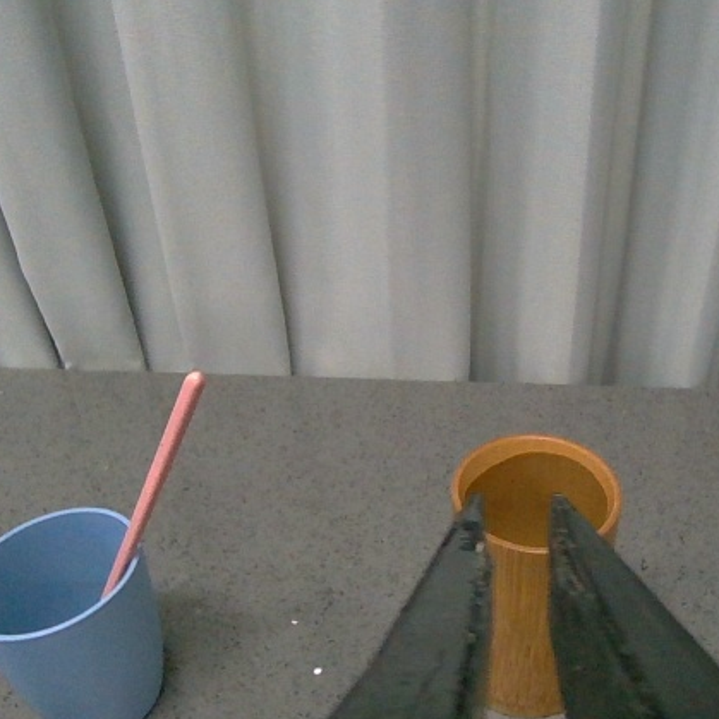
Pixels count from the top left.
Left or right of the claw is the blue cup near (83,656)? The blue cup near (83,656)? left.
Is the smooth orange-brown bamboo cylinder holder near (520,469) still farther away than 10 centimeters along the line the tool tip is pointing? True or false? true
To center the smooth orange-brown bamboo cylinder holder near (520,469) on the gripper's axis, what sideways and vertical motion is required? The gripper should go 3.2 centimeters right and 16.5 centimeters down.
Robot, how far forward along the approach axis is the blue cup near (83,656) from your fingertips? About 12.1 centimeters.
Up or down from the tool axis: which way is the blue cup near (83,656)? To aim directly at the blue cup near (83,656), the end effector must shift, in its own frame, down.
